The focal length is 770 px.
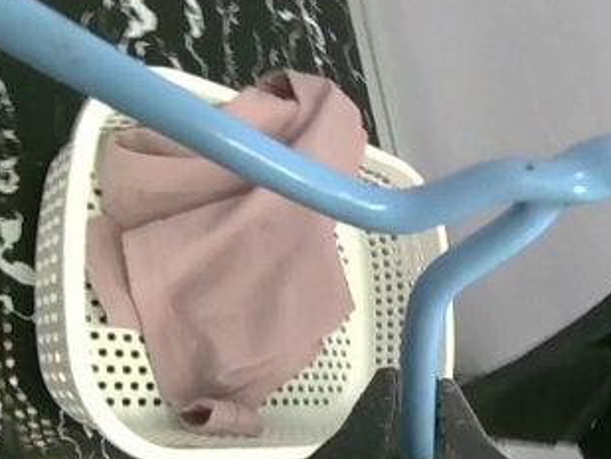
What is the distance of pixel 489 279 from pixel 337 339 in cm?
24.2

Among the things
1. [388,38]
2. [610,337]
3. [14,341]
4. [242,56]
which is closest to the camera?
[610,337]

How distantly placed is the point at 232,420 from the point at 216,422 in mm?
12

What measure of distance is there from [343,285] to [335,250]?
3.0 centimetres

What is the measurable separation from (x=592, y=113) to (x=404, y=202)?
27.62 inches

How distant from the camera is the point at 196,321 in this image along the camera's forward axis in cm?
54.1

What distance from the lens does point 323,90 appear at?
1.921ft

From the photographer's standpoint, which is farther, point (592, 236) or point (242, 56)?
point (592, 236)

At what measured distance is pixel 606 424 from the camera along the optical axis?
275mm

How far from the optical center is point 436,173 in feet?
2.844

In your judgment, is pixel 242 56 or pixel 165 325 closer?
pixel 165 325

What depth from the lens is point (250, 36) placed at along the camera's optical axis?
0.688 metres

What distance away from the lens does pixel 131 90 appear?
0.292 ft

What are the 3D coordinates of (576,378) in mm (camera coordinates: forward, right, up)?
(265, 98, -54)

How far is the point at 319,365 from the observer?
2.169 ft

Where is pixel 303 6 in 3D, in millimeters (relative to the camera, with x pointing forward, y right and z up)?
(746, 1, 206)

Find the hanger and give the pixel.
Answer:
[590,173]

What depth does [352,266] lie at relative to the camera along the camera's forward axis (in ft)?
2.314
